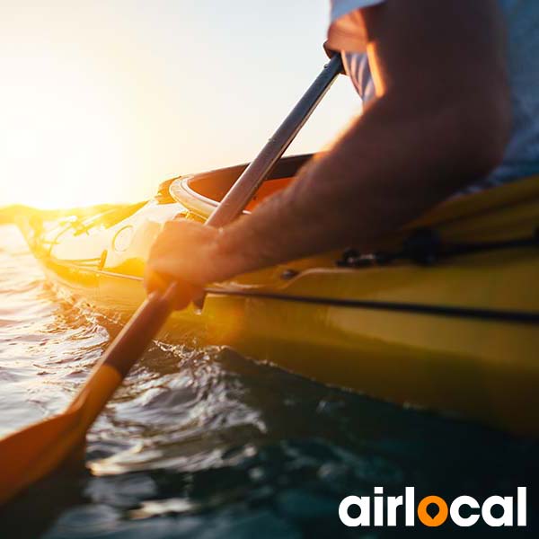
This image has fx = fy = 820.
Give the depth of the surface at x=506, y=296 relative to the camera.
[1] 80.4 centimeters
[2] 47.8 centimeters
1
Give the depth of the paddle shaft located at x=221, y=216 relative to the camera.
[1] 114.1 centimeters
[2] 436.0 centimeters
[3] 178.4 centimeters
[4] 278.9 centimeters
1
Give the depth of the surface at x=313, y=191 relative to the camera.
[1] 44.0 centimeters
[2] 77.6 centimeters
2
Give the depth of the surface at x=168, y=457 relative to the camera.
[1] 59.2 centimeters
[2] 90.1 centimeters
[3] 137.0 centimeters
2
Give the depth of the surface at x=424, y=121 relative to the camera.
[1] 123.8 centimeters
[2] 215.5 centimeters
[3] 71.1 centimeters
3
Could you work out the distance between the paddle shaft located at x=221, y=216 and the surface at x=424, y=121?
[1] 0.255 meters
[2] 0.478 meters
2
